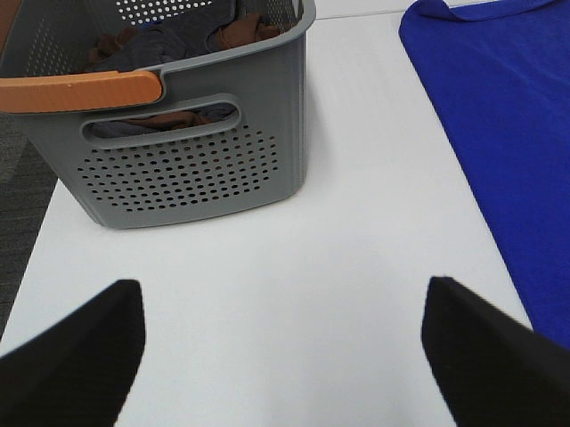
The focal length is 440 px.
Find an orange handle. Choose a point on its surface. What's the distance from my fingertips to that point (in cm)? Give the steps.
Where the fingertips would meet: at (283, 309), depth ≈ 12.1 cm
Orange handle: at (80, 89), depth ≈ 29.7 cm
Forward = object depth - fingertip depth = 29.7 - 12.1 = 17.6 cm
Right of the fingertips ≈ -13.6 cm
Down from the fingertips ≈ -10.2 cm
Straight-line distance = sqrt(forward^2 + right^2 + down^2) = sqrt(17.6^2 + (-13.6)^2 + (-10.2)^2) = 24.5 cm
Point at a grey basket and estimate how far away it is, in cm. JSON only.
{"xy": [187, 170], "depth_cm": 38.6}
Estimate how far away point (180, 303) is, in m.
0.397
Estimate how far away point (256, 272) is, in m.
0.411
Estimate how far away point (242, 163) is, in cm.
39.5
